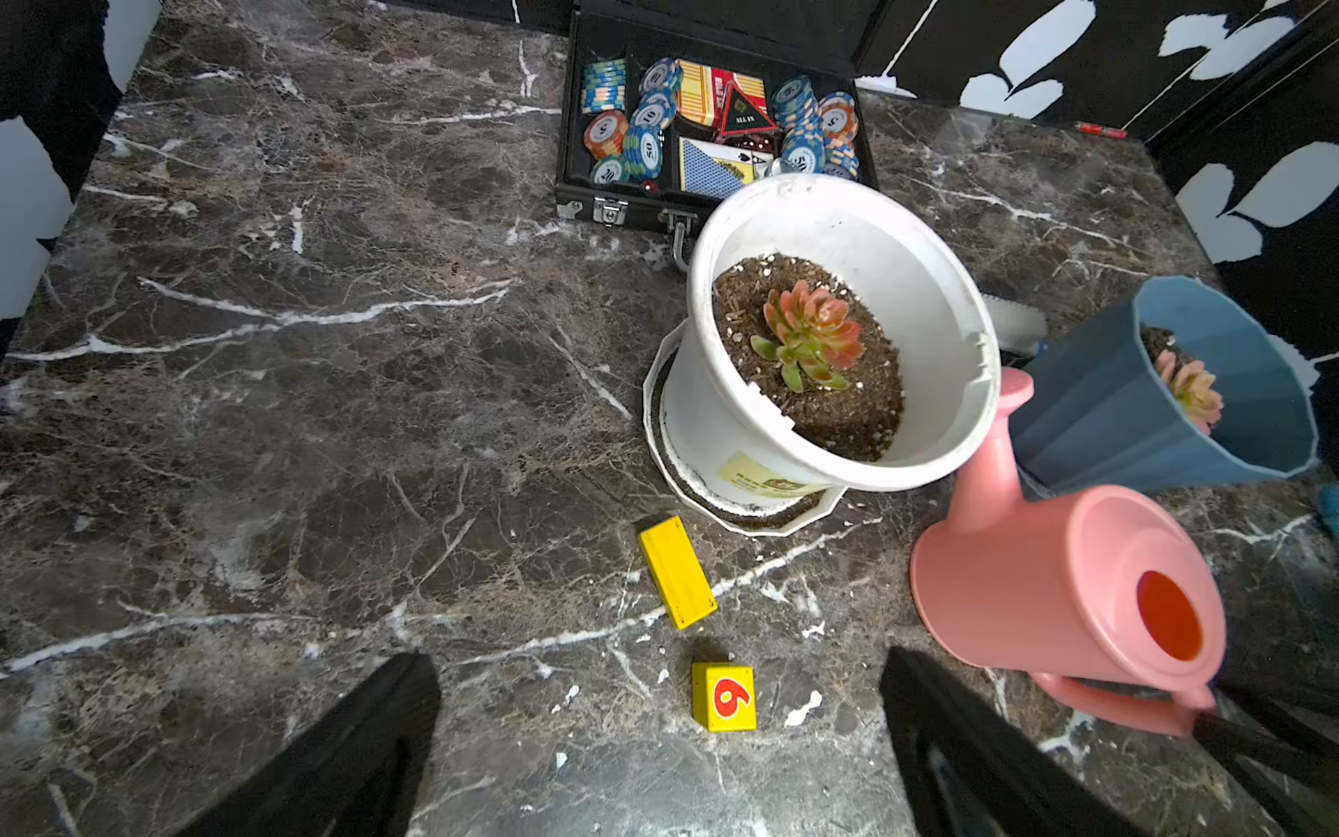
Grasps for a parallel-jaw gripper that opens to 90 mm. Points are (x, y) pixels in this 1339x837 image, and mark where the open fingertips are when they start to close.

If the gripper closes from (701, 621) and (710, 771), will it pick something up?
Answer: Yes

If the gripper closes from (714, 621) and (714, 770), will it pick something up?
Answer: Yes

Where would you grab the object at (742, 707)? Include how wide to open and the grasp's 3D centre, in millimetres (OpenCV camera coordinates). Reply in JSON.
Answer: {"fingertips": [[716, 651], [716, 735]], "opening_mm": 41, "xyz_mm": [35, 161, 281]}

